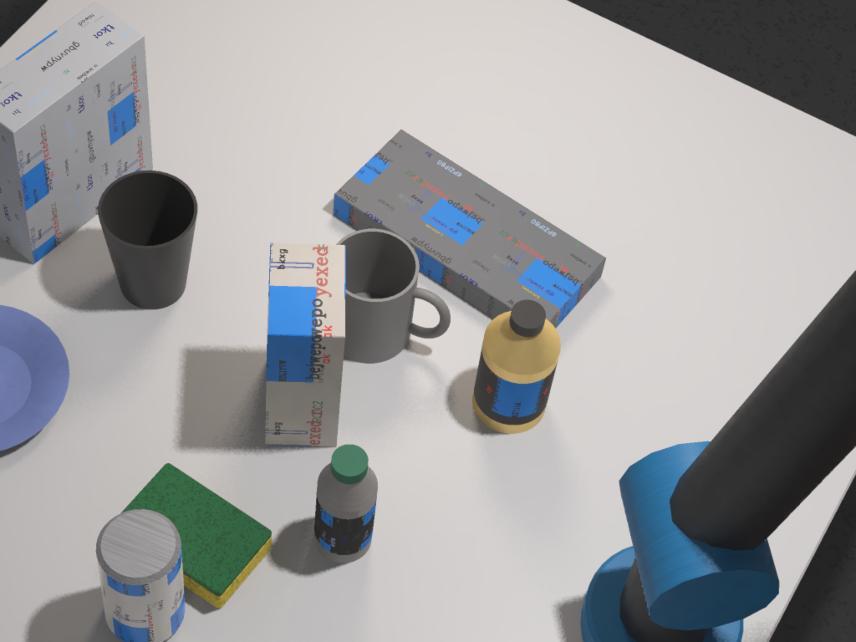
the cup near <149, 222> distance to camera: 5.6 ft
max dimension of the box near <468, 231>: 0.8 ft
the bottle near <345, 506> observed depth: 5.0 ft
